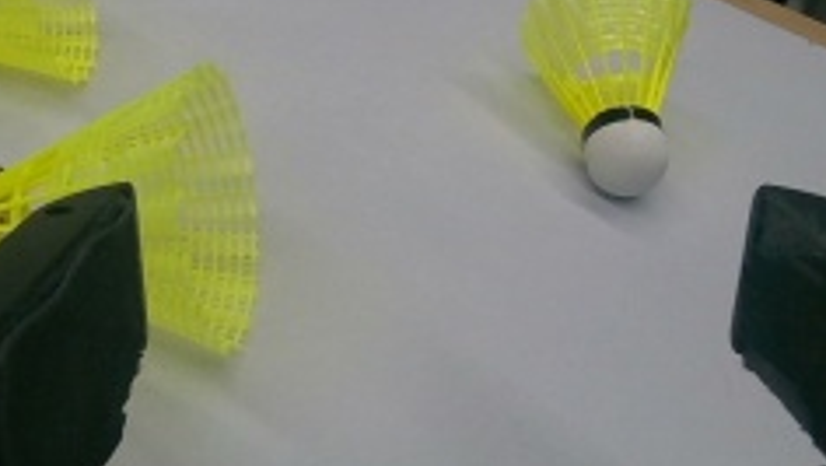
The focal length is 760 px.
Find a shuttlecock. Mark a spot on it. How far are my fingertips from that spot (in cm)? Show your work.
Where the fingertips would meet: pixel (433, 219), depth ≈ 11.2 cm
Shuttlecock: pixel (607, 8), depth ≈ 26.6 cm
Forward = object depth − fingertip depth = 26.6 − 11.2 = 15.4 cm
Right of the fingertips ≈ 7.3 cm
Down from the fingertips ≈ -6.5 cm
Distance = √(forward² + right² + down²) = √(15.4² + 7.3² + (-6.5)²) = 18.2 cm
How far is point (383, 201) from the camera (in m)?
0.232
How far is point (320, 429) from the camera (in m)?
0.168
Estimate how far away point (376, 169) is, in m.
0.244
